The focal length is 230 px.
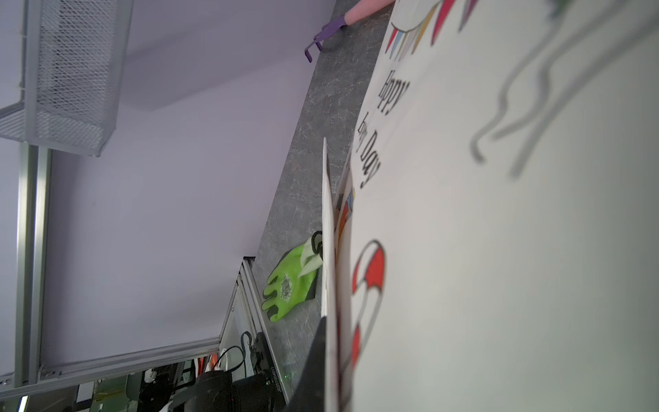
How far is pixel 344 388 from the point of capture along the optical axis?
6.5 centimetres

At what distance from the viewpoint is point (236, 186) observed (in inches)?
21.45

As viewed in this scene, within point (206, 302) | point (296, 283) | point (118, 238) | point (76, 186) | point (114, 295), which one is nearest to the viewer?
point (296, 283)

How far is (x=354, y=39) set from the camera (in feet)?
1.247

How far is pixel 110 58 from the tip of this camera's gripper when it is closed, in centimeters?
38.3

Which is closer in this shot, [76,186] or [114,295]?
[76,186]

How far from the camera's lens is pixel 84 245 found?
456 mm

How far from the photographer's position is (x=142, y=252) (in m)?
0.515

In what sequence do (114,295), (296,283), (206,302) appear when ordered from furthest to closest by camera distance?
(206,302) > (114,295) > (296,283)

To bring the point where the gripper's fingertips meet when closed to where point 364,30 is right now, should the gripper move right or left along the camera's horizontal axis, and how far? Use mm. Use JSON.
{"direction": "right", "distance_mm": 51}

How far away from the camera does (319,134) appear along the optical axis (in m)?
0.425

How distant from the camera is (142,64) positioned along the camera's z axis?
0.392 meters

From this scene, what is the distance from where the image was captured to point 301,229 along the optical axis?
1.404 feet

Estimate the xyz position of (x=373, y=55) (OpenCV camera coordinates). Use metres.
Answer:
(0.061, -0.196, 0.337)

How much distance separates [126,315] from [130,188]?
31.4 centimetres

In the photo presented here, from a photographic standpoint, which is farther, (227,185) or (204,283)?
(204,283)

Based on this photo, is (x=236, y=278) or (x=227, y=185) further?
(x=236, y=278)

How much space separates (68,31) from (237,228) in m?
0.421

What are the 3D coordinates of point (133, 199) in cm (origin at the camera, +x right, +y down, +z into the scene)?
(-39.9, -0.2, 46.5)

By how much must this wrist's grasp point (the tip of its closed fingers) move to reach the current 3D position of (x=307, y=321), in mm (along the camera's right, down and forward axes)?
(-39, 133, 279)

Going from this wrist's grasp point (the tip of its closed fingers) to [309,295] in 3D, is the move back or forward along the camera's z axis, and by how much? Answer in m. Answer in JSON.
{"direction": "forward", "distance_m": 0.274}

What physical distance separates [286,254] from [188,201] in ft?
0.862

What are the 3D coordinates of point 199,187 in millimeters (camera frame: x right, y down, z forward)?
(-292, -26, 511)

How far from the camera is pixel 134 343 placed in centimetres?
59.5

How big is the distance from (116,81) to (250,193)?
309mm

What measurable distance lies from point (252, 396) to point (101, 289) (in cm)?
39.8

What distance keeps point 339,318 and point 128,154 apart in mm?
527
